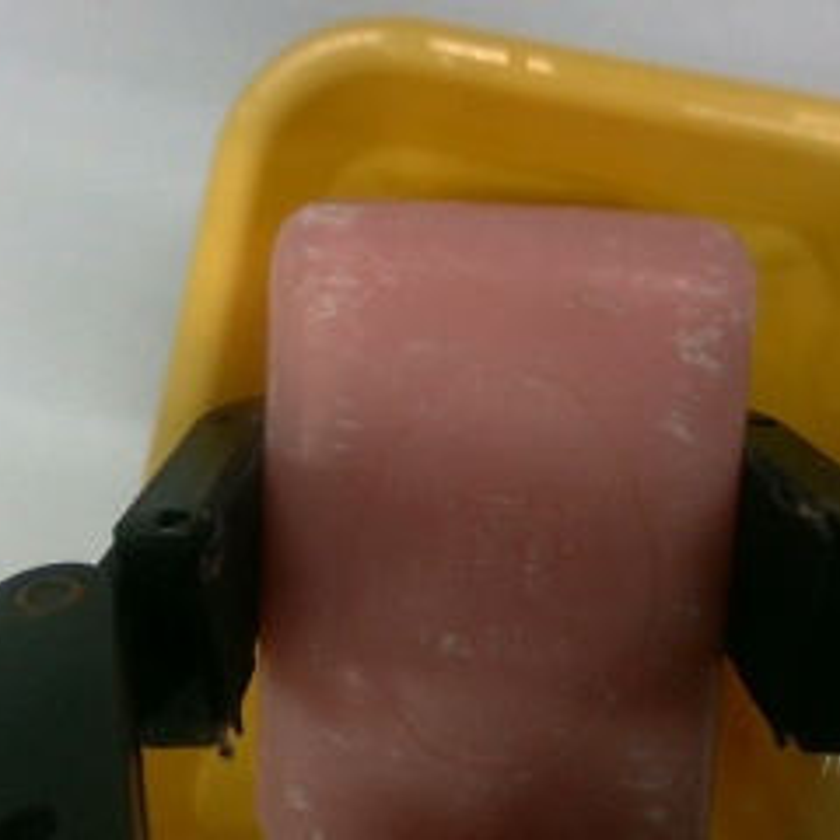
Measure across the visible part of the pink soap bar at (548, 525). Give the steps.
Actual size ≈ 4.4 cm
Opposite edges: (268, 519), (730, 529)
Size in pixels = √((730 − 268)² + (529 − 519)²) = 462 px
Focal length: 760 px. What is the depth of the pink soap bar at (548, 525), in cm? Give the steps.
Depth = focal length × actual size / size in pixels = 760 × 4.4 / 462 = 7.2 cm
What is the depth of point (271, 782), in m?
0.078
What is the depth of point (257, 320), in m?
0.097
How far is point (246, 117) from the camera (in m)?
0.091
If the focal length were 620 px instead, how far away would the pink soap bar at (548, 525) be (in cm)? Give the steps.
Depth = focal length × actual size / size in pixels = 620 × 4.4 / 462 = 5.9 cm
